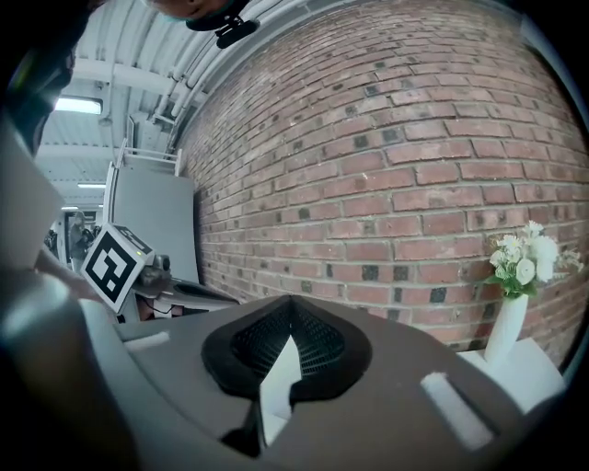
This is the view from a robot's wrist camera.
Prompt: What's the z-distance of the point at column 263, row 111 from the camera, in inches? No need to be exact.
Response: Roughly 20 in

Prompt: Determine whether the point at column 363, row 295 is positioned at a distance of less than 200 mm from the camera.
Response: No

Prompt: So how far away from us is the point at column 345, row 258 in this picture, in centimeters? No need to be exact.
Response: Roughly 36 cm

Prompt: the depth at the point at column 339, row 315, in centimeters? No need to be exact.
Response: Roughly 7 cm

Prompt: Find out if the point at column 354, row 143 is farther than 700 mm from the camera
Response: No

